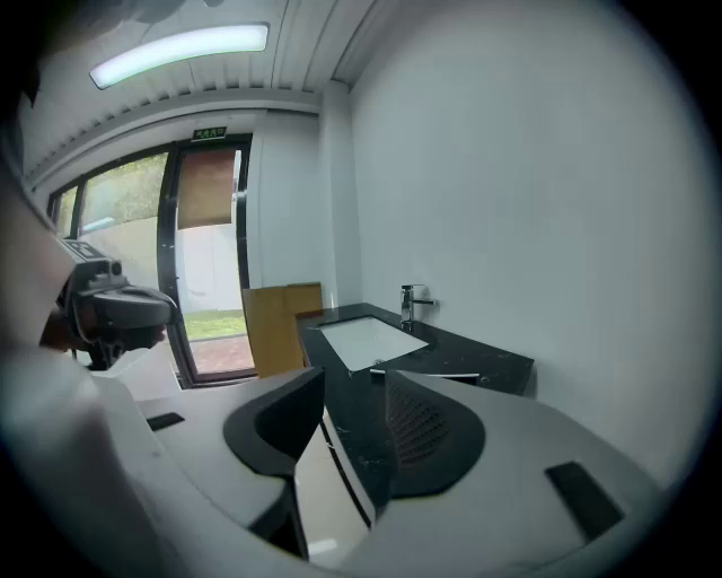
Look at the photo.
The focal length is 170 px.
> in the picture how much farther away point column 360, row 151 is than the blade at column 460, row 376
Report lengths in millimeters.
I'd say 703 millimetres.
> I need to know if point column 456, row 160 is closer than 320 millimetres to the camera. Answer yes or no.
no
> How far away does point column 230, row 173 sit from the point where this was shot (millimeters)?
About 1345 millimetres from the camera.
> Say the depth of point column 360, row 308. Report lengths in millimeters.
Looks like 1124 millimetres.
